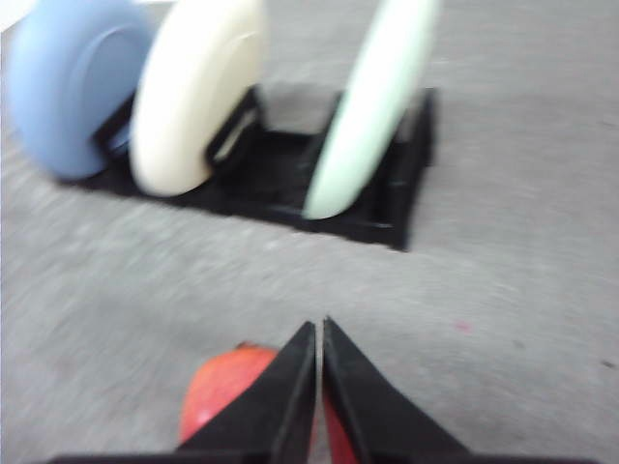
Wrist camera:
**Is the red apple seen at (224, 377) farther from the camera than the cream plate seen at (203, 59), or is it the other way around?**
Between the red apple seen at (224, 377) and the cream plate seen at (203, 59), the one lying at greater depth is the cream plate.

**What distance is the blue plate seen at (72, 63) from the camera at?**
The range from the camera to the blue plate seen at (72, 63) is 35.3 cm.

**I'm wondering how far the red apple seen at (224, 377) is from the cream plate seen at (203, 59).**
The real-world distance between the cream plate seen at (203, 59) and the red apple seen at (224, 377) is approximately 21.3 cm.

